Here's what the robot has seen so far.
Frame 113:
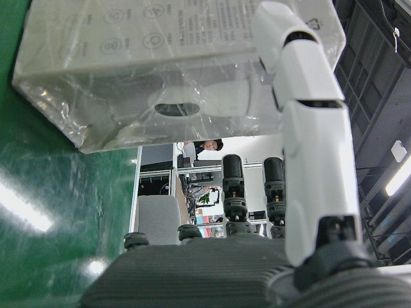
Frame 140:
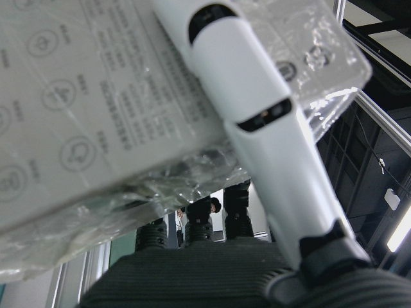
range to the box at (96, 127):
5.3 inches
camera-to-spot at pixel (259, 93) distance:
3.9 inches
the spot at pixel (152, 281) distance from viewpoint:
5.2 inches
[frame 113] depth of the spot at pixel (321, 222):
3.1 inches
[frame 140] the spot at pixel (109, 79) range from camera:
6.6 inches
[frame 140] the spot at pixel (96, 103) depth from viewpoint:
5.9 inches
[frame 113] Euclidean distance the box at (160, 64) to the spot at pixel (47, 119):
2.9 inches
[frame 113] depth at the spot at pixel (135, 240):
8.8 inches
